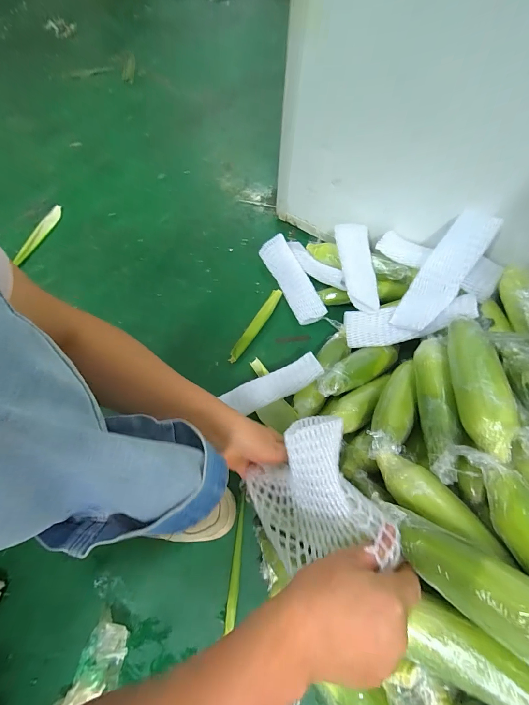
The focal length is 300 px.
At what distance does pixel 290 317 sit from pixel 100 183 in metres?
0.692

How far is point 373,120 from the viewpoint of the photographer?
1.556 ft

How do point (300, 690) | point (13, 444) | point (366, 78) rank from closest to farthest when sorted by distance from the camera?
point (13, 444) < point (300, 690) < point (366, 78)

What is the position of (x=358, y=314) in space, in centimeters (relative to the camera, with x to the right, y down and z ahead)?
(17.0, -6.9, 55.4)

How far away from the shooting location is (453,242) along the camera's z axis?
50.5cm

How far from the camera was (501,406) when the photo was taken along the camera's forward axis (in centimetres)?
33.4

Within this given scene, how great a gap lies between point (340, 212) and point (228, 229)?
279mm

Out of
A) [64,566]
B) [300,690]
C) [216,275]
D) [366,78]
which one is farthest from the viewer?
[216,275]

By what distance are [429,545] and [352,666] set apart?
118 millimetres

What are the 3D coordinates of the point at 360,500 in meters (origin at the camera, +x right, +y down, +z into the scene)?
(0.100, 0.154, 0.318)

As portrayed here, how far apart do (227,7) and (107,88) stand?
27.25 inches

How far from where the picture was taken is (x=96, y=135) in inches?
37.81

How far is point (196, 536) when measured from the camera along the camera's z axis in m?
0.459

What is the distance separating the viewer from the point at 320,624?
225 mm

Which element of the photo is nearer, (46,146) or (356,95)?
(356,95)

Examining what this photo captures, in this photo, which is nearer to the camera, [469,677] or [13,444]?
[13,444]

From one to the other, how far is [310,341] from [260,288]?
0.176 meters

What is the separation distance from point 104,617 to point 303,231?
822 millimetres

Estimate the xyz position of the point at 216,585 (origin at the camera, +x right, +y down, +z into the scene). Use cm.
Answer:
(-7.5, 36.1, 47.3)

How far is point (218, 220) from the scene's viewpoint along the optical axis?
0.795 metres

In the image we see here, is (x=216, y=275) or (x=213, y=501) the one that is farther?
(x=216, y=275)

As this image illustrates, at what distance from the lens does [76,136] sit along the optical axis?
0.969m

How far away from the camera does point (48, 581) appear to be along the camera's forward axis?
1.536ft
